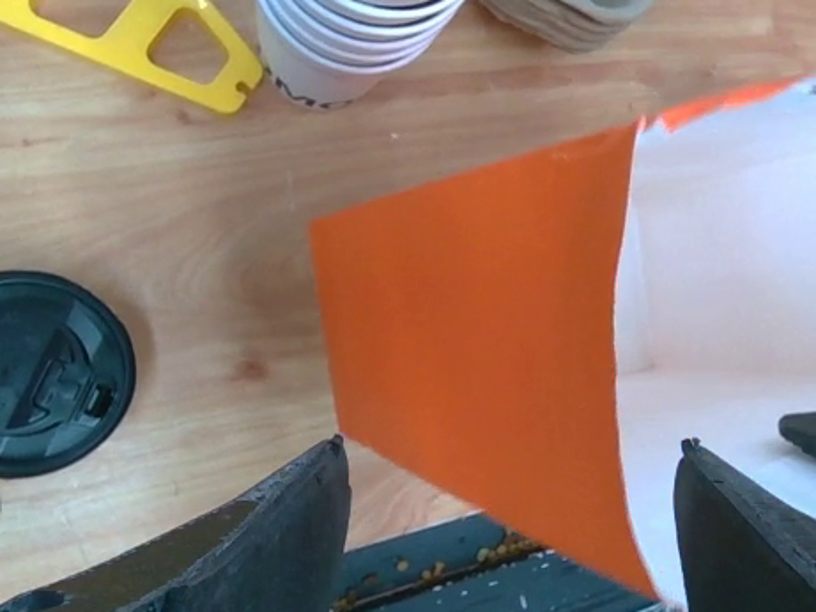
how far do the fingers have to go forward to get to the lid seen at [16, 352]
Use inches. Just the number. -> 5.5
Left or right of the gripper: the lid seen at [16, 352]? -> left
